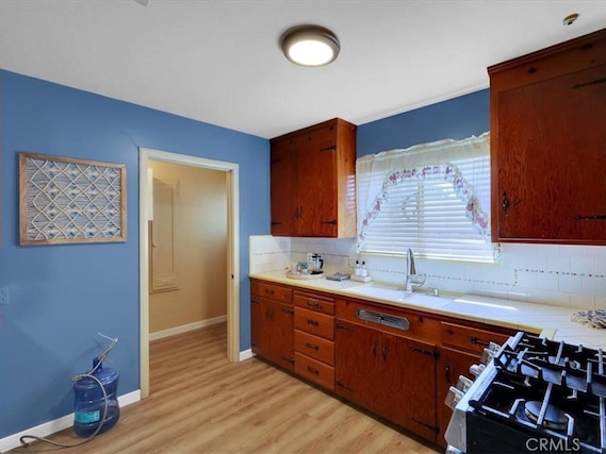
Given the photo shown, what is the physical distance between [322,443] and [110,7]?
277 cm

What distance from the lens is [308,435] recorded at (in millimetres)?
2115

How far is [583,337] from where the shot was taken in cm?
140

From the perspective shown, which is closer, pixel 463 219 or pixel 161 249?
pixel 463 219

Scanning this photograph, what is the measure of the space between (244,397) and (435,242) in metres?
2.11

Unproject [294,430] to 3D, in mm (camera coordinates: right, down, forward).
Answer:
(-60, 1471, 2175)

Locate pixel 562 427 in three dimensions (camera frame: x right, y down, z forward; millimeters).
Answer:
(680, 526, 778)

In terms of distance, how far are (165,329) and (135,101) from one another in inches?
115

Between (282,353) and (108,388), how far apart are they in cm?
147

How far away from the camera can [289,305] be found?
297 centimetres

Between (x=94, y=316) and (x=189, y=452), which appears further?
(x=94, y=316)

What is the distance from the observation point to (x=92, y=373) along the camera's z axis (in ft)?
7.15

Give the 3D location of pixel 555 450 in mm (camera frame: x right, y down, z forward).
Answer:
(605, 535, 712)

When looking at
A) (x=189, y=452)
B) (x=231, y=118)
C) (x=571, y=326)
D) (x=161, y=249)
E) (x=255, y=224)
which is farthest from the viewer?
(x=161, y=249)

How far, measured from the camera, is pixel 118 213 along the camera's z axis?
97.4 inches

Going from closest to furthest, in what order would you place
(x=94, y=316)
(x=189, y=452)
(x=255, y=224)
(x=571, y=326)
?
(x=571, y=326) < (x=189, y=452) < (x=94, y=316) < (x=255, y=224)

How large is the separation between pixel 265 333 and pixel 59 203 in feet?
7.08

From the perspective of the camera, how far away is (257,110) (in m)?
2.68

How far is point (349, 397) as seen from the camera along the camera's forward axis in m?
2.43

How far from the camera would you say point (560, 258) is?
197cm

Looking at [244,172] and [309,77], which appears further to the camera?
[244,172]

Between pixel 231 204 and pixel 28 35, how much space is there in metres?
1.95

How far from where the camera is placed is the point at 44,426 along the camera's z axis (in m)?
2.12
